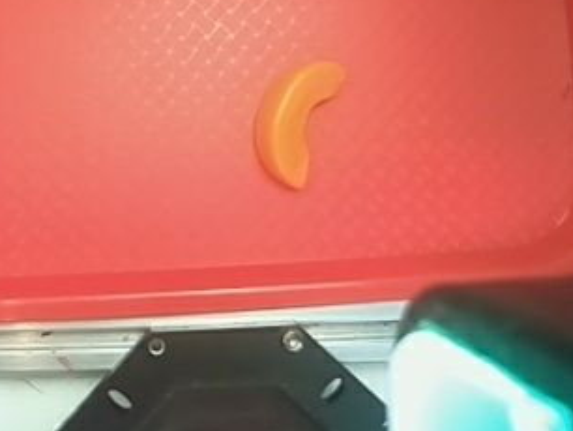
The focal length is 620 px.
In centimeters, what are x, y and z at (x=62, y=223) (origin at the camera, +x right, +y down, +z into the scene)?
(-10.1, 0.5, 27.1)

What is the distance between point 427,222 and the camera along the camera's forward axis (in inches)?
12.03

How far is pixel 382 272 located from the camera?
0.293 metres

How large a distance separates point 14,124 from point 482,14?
0.752ft

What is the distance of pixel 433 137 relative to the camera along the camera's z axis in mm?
304

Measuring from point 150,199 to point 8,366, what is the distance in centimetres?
10.1

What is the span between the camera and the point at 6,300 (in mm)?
258

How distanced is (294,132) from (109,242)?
98 millimetres

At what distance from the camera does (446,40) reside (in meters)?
0.304

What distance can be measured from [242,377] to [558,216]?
17.1cm

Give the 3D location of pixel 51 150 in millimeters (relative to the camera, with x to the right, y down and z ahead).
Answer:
(-106, -29, 269)

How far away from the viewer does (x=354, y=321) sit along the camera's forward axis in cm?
29.7

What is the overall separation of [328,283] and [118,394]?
0.339 feet

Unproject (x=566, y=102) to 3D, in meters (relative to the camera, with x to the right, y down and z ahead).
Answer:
(0.136, -0.055, 0.318)

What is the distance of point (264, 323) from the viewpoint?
0.930 feet

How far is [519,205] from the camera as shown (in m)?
0.314

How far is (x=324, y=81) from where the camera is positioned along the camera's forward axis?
283 mm

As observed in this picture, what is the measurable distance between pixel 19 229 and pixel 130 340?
0.235 ft
